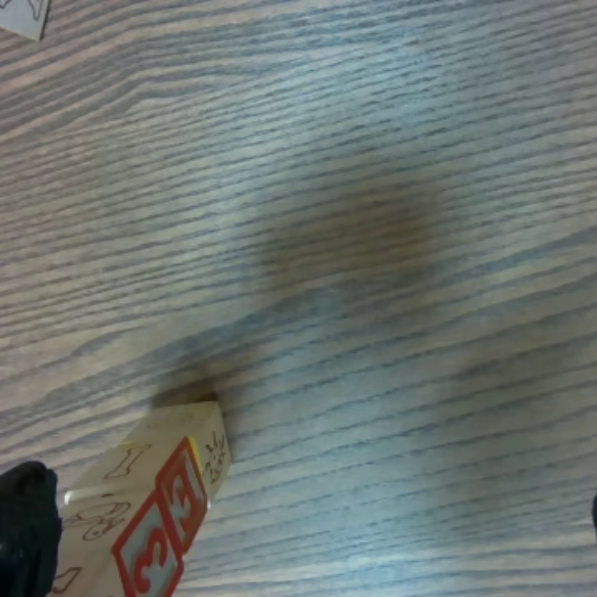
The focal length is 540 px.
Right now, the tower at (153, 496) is 8.5 cm from the gripper tips.
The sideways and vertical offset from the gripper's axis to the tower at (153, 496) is 5.4 cm left and 4.7 cm down.
